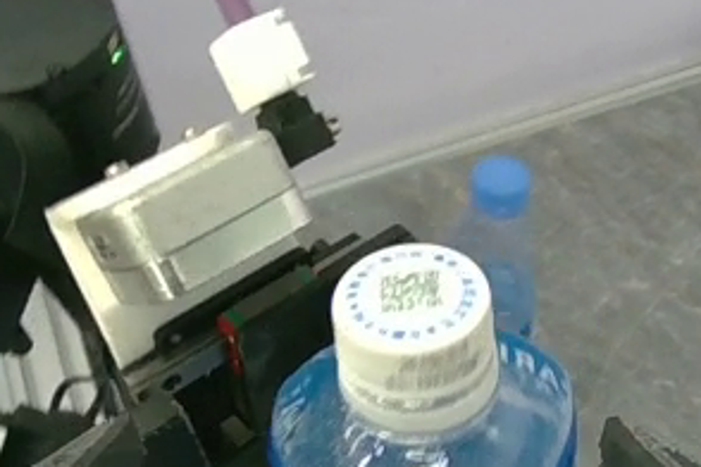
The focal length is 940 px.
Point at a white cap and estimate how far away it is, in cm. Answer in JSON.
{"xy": [416, 341], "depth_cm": 16.6}
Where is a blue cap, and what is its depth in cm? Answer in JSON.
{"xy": [499, 179], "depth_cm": 51.0}
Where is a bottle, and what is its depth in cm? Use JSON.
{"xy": [425, 432], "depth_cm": 17.9}
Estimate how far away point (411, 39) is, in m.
0.804
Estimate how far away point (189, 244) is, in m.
0.200
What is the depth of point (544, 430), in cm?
19.0
